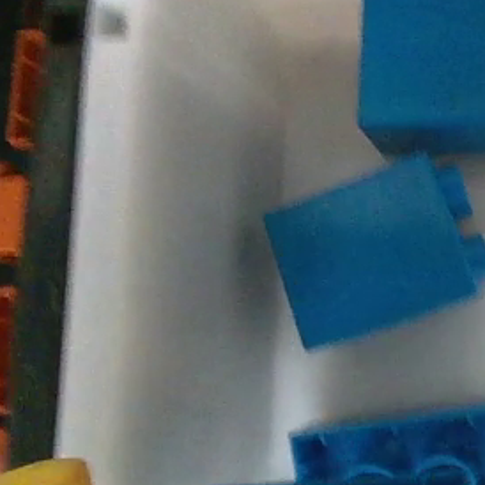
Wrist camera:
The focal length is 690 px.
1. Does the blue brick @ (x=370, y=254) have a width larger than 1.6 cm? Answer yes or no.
yes
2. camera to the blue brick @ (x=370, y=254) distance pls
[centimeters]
Approximately 14.5 cm.
